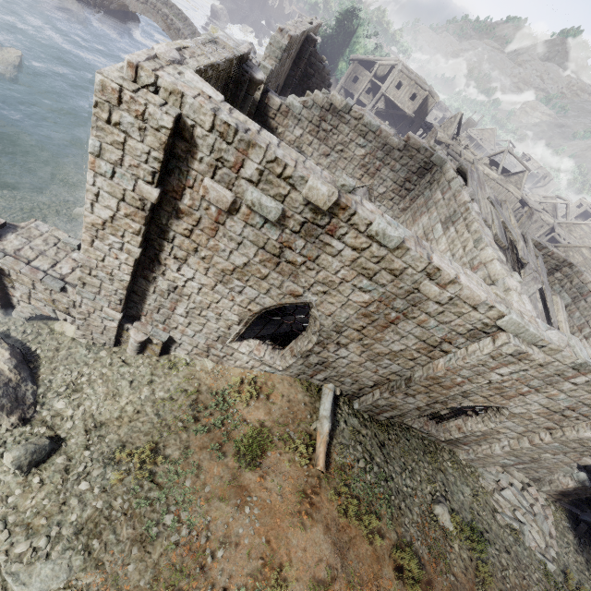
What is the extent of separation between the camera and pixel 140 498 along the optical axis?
741 centimetres

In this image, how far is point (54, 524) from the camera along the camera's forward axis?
6.81m

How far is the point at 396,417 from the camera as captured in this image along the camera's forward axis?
11.3m

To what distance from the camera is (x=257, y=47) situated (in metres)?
71.0

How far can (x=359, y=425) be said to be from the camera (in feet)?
33.5

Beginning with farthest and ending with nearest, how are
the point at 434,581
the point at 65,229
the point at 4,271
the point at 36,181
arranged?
the point at 36,181
the point at 65,229
the point at 4,271
the point at 434,581

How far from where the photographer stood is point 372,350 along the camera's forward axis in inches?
339

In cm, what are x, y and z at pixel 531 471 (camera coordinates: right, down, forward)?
(1007, 751, 1261)

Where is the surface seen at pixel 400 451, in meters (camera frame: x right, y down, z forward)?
(3.76, 5.58, 10.59)

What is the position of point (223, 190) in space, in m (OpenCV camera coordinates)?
(-1.44, -2.08, 5.87)

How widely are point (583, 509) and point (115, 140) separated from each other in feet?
72.8

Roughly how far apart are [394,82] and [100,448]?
150 ft

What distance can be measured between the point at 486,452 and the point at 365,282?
9.78 metres

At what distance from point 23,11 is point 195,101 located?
120 feet

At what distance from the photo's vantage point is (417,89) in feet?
121

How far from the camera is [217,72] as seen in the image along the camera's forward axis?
6.64 m

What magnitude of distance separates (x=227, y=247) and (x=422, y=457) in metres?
10.4

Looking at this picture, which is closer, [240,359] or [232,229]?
[232,229]

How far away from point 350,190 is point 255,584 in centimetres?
862

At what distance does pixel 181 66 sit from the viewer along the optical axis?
543 cm

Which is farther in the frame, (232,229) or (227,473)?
(227,473)

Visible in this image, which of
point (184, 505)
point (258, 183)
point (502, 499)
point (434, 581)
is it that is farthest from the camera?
point (502, 499)

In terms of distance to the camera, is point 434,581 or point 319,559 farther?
point 434,581
